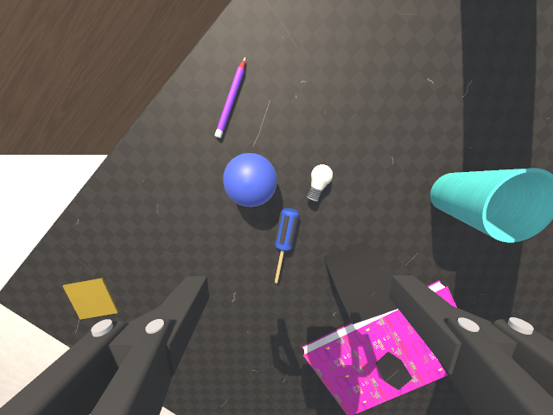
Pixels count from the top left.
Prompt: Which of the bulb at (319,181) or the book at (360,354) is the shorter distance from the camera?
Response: the bulb

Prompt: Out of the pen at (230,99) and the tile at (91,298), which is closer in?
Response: the pen

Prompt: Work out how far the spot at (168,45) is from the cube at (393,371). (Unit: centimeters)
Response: approximately 87.0 centimeters

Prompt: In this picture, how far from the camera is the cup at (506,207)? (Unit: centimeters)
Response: approximately 21.0 centimeters

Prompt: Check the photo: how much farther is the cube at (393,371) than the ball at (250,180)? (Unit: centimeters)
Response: approximately 8.4 centimeters

